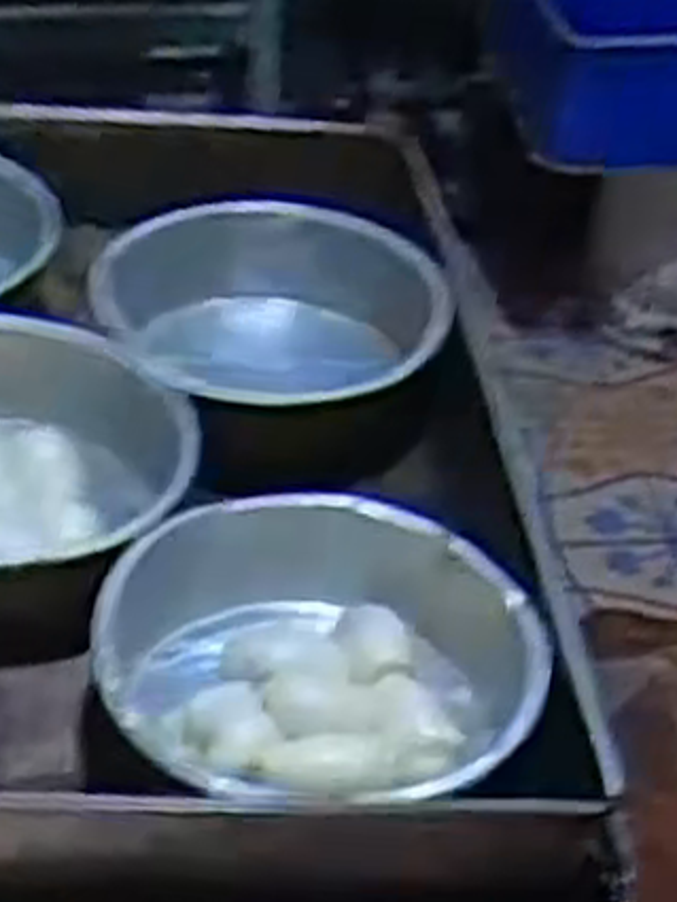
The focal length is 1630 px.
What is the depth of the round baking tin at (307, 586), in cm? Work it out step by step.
Edges: (89, 646), (552, 646)
Actual size ≈ 16.1 cm
Apparent size = 552 - 89 = 463 px
Depth = focal length * actual size / apparent size = 1630 * 16.1 / 463 = 56.7 cm
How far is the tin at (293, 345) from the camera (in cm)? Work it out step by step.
Edges: (88, 305), (455, 305)
Actual size ≈ 16.5 cm
Apparent size = 455 - 88 = 367 px
Depth = focal length * actual size / apparent size = 1630 * 16.5 / 367 = 73.3 cm
